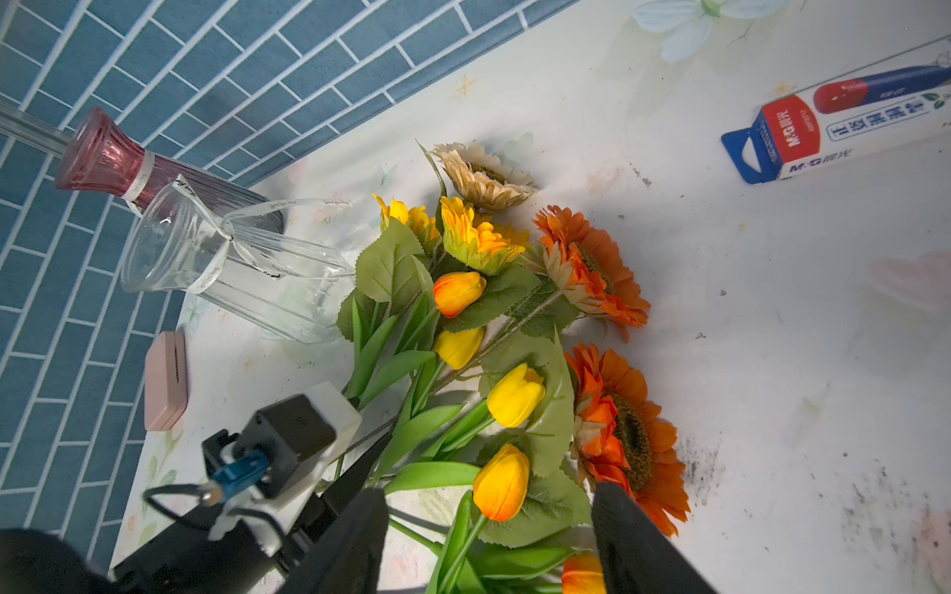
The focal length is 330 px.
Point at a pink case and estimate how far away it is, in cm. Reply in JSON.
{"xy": [166, 384], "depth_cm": 53.1}
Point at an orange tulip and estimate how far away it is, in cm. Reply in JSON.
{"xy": [460, 287], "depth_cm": 26.8}
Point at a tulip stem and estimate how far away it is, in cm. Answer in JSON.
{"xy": [516, 326], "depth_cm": 27.4}
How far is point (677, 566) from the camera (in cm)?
6.7
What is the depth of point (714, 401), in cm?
21.5
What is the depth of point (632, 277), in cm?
25.6
